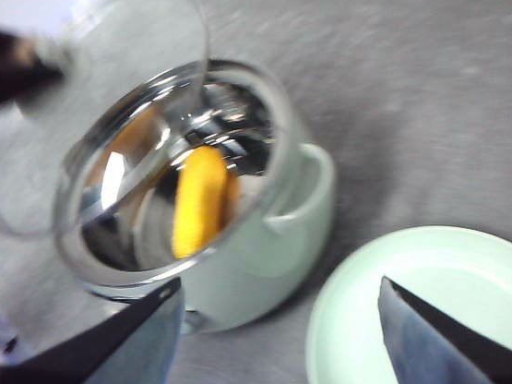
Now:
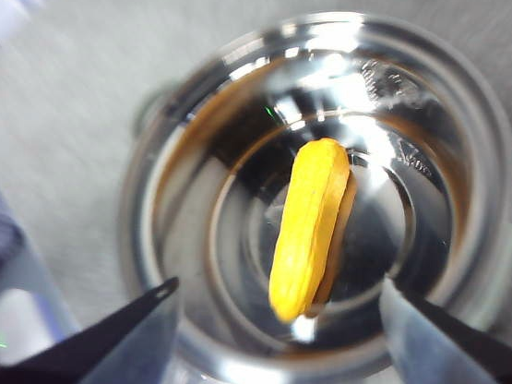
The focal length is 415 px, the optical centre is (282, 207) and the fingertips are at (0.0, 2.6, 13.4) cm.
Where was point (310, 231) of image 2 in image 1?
[197, 201]
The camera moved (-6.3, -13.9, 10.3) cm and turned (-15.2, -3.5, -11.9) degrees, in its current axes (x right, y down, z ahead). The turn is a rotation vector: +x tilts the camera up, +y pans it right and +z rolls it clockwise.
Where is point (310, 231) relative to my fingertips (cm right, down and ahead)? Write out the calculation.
Same point in image 1: (197, 201)
Lens distortion: small
Corrected for the turn = (197, 201) rotated by (15.2, 3.5, 11.9) degrees = (235, 73)
Parallax in y = 73 - 231 = -158 px
Pixels from centre = 73 - 207 = -134 px
Depth = (focal length * move down - pixels from centre * move ahead) / parallax = (415 * (-13.9) - (-134) * 10.3) / (-158) = (-5768.5 - (-1380.2)) / (-158) = -4388.3 / (-158) = 27.8 cm
Right of the camera = (x - centre x) * depth / focal length = (310 - 282) * 27.8 / 415 = 1.9 cm
Down from the camera = (y - centre y) * depth / focal length = (231 - 207) * 27.8 / 415 = 1.6 cm
Offset = (right, down, depth) - fingertips = (1.9, 1.6, 27.8) - (0.0, 2.6, 13.4) = (1.9, -1.0, 14.4) cm
If I closed now, would that point be between the fingertips? no
